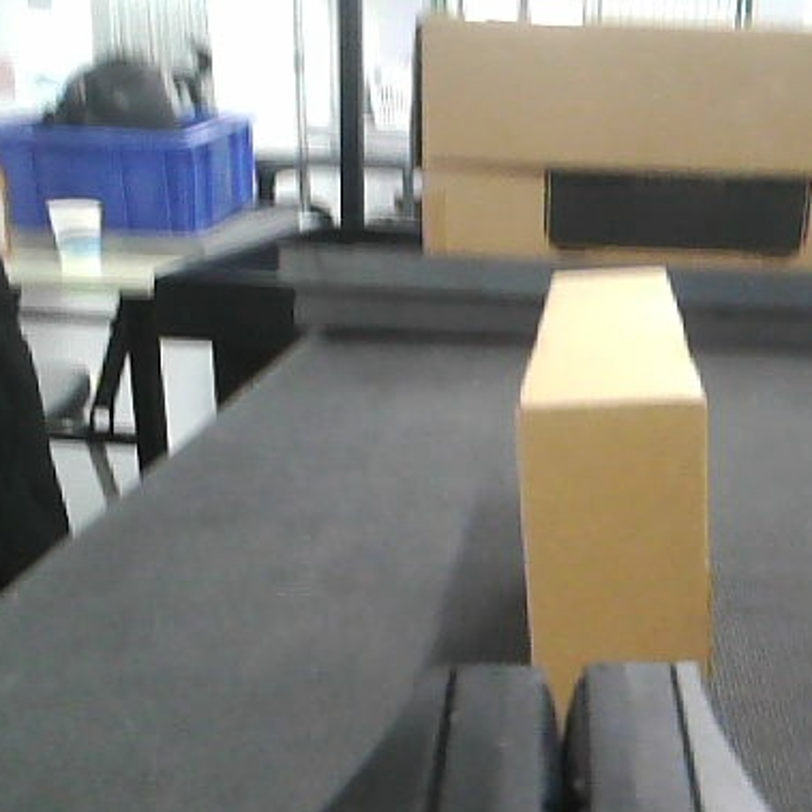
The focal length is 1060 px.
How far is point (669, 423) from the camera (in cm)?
30.2
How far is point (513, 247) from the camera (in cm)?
101.8
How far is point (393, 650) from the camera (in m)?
0.456
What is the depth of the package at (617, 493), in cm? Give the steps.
Real size ≈ 5.4 cm
Endpoints: (520, 496), (707, 491)
Size in pixels = √((707 - 520)² + (496 - 491)²) = 187 px
Depth = focal length × real size / size in pixels = 1060 × 5.4 / 187 = 30.6 cm
